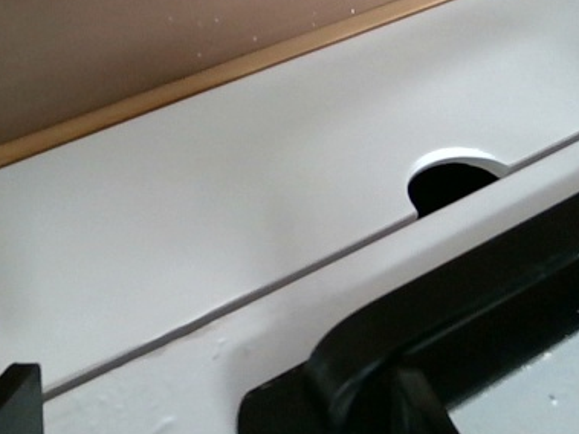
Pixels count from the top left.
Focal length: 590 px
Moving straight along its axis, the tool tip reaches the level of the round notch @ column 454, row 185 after 66 mm.
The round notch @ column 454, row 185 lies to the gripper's right.
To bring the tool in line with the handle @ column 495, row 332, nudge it right.
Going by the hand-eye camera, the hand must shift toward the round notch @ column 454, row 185 up.
